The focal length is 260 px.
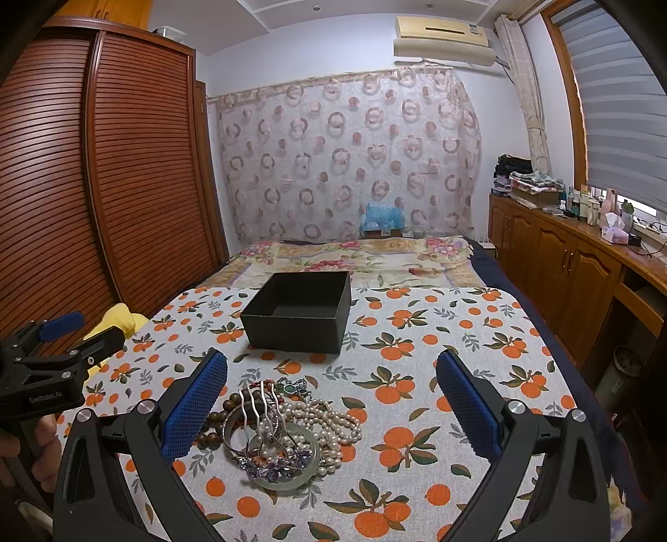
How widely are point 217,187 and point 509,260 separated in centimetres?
263.3

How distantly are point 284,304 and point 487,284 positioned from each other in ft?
3.05

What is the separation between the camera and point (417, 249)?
1.39 meters

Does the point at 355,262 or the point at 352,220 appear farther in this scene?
the point at 352,220

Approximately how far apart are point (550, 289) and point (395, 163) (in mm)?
1538

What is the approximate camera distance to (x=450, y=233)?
2059 mm

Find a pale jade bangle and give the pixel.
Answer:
(288,480)

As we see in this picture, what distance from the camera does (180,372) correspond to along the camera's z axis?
300 mm

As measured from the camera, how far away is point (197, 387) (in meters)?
0.08

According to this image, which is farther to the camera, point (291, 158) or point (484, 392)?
point (291, 158)

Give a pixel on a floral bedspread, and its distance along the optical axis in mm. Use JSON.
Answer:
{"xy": [354, 259], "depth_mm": 1389}

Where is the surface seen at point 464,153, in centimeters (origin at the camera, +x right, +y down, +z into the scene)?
(110.4, -107.2, 175.7)

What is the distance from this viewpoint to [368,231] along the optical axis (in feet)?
6.74

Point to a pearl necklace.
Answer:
(329, 421)

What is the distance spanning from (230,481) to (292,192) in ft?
7.38

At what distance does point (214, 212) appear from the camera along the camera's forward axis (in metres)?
1.55

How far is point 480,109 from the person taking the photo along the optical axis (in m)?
1.57

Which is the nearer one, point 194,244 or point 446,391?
point 446,391

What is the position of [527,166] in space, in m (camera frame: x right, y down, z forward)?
(1.573, -0.923, 1.471)

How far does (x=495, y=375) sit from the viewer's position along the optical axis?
0.796 feet

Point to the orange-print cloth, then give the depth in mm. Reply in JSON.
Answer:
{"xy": [417, 375], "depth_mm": 268}

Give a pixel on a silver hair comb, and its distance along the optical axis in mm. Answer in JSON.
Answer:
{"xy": [263, 413], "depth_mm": 235}
